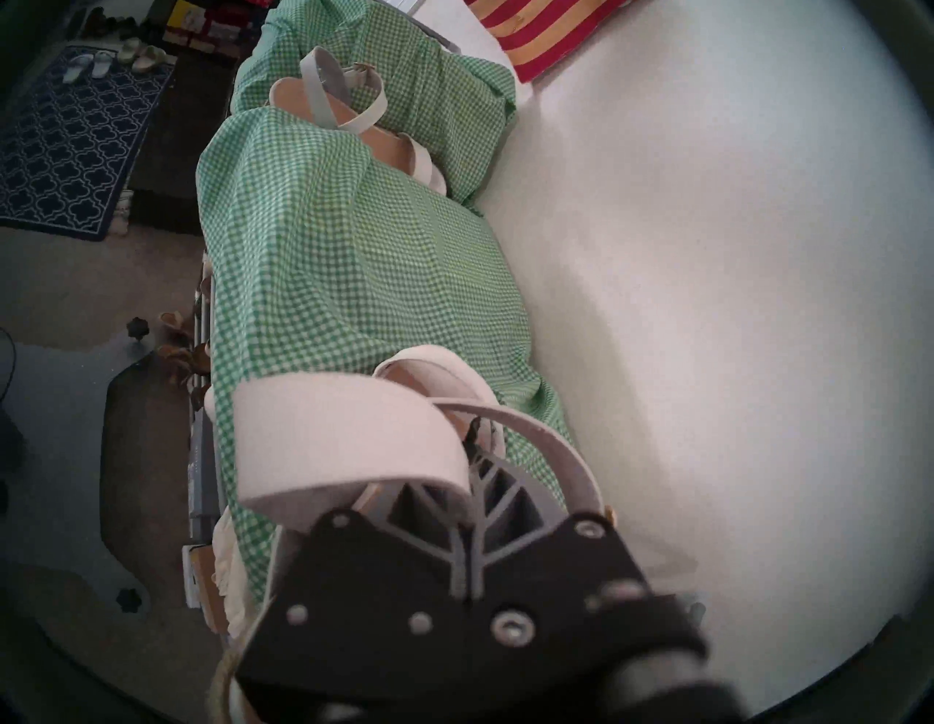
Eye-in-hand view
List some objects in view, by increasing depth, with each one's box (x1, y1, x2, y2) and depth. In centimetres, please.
1. green checkered cloth: [197, 0, 568, 599], 24.9 cm
2. red striped cloth: [465, 0, 631, 82], 49.6 cm
3. brown shoe: [192, 343, 211, 376], 66.0 cm
4. brown shoe: [157, 344, 193, 367], 88.3 cm
5. brown shoe: [166, 358, 193, 387], 91.4 cm
6. brown shoe: [159, 311, 194, 339], 92.8 cm

